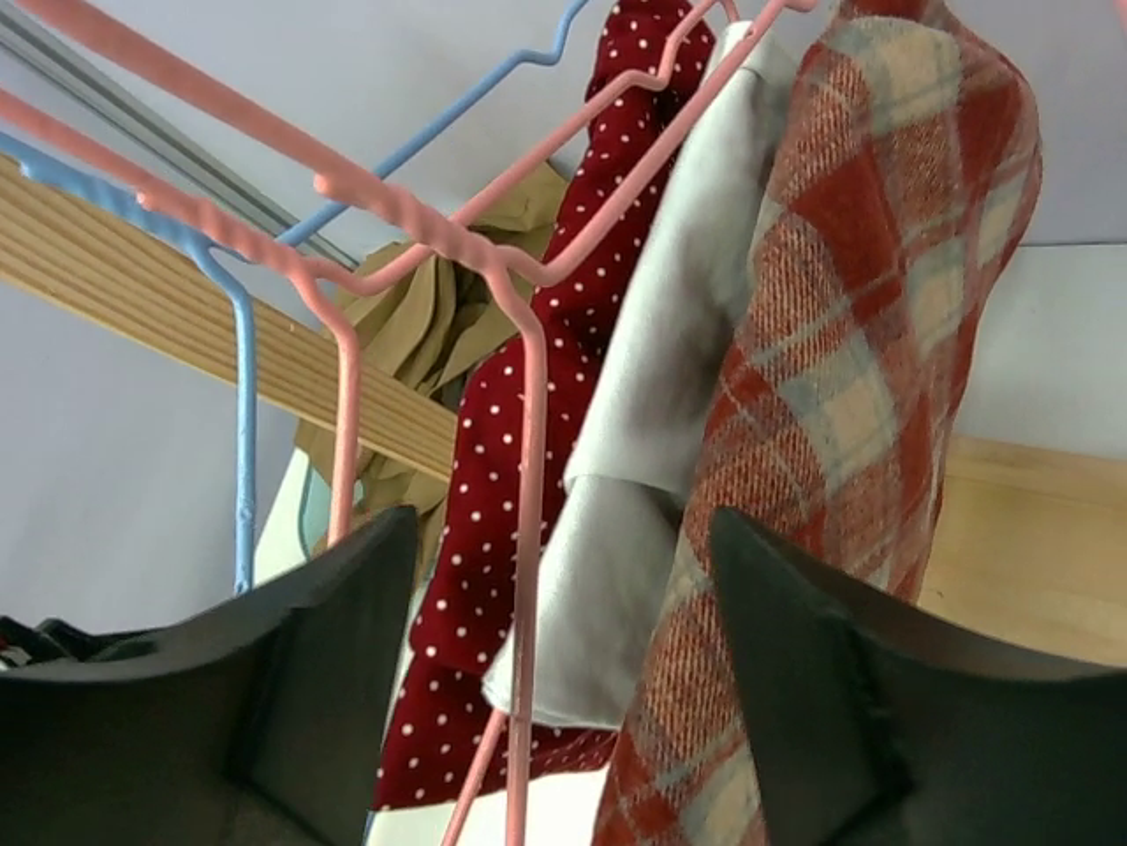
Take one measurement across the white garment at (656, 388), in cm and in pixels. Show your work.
Actual span ≈ 24.8 cm
Opposite edges: (559, 725), (754, 49)
Apparent span = √((754 − 559)² + (725 − 49)²) = 704 px
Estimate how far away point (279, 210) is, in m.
0.84
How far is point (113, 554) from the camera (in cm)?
74.7
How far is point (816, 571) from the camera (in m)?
0.10
